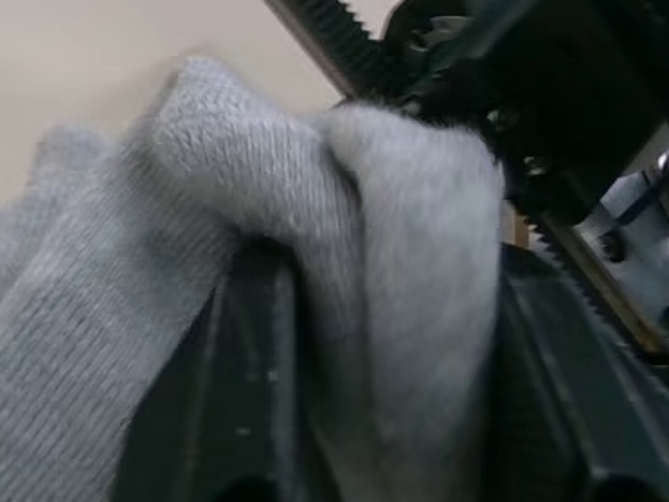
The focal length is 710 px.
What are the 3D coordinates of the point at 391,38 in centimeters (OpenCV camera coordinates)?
(1.1, -4.2, 13.7)

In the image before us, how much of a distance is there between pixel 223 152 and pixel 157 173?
1.4 centimetres

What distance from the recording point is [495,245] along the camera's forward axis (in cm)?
7.6

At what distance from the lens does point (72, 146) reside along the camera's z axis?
0.398ft

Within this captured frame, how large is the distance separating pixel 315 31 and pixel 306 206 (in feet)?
0.197

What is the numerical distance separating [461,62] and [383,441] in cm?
6.1

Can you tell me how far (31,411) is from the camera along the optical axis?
0.258ft

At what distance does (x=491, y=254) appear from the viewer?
7.5 centimetres

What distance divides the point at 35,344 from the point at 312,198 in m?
0.037

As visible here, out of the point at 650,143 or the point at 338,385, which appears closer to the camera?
the point at 338,385

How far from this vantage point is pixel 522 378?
6.8 centimetres

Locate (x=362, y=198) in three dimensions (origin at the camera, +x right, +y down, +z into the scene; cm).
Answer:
(0.3, -0.6, 7.7)

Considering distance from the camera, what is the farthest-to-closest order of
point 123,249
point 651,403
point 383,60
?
point 383,60 → point 123,249 → point 651,403

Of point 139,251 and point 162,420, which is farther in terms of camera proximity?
point 139,251

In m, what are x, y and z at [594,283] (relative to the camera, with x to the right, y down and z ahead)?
(0.046, 0.006, 0.129)

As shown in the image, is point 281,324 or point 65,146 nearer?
point 281,324

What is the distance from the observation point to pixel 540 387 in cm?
6.5

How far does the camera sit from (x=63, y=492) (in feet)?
0.261

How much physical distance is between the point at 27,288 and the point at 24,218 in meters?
0.028

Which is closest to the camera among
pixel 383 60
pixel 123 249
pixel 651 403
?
pixel 651 403

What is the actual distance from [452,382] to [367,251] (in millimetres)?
16

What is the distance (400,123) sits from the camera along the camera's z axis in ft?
0.274

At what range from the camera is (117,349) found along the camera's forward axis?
0.086 m
